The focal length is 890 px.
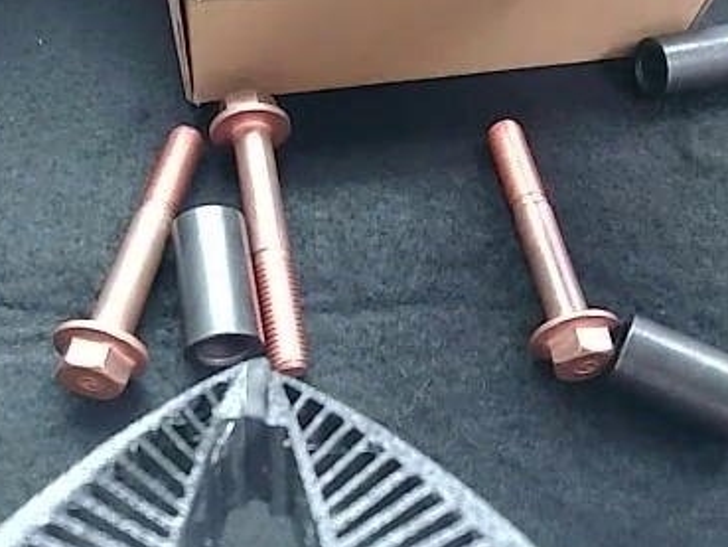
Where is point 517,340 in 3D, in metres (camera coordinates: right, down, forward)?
(0.039, 0.017, 0.226)

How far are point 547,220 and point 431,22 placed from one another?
0.231 feet

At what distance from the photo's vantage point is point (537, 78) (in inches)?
11.43

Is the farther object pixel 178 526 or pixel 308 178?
pixel 308 178

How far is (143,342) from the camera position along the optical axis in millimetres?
223

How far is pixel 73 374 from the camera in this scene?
205 mm

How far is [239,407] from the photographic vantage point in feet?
0.40

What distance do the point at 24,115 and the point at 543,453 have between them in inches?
7.20

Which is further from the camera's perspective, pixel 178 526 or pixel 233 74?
pixel 233 74

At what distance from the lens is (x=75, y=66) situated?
0.29m

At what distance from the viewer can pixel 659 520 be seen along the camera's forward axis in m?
0.20

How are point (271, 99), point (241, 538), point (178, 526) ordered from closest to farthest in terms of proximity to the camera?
1. point (178, 526)
2. point (241, 538)
3. point (271, 99)

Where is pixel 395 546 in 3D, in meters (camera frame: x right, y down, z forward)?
(0.003, 0.029, 0.096)

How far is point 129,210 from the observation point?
0.25 meters

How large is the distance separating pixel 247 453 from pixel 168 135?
0.540 feet

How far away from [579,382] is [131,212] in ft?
0.42

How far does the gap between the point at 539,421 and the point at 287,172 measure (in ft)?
0.34

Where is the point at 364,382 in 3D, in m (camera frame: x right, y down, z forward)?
(0.000, 0.026, 0.217)

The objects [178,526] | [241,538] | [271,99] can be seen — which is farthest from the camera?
[271,99]

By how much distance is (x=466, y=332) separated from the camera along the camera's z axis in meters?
0.23

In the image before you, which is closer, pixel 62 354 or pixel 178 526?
pixel 178 526

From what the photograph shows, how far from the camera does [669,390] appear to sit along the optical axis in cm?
21.3
